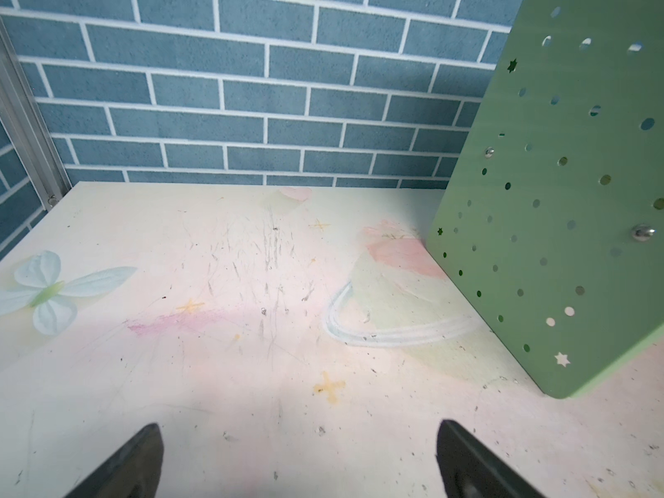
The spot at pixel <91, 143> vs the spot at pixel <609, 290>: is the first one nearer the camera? no
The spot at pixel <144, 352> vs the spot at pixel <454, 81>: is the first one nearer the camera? yes
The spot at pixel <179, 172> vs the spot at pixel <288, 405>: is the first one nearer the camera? no
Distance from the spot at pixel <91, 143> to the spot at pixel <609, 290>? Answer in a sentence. The segment joining the spot at pixel <609, 290> and the spot at pixel <91, 143> has a length of 57.7 centimeters.
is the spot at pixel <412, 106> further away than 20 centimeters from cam yes
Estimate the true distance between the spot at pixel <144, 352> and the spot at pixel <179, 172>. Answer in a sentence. In the real scene, the spot at pixel <144, 352> and the spot at pixel <179, 172> are separated by 31.6 centimeters, point to point.
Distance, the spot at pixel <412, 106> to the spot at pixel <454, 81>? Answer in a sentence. The distance from the spot at pixel <412, 106> to the spot at pixel <454, 81> is 6.7 centimeters.
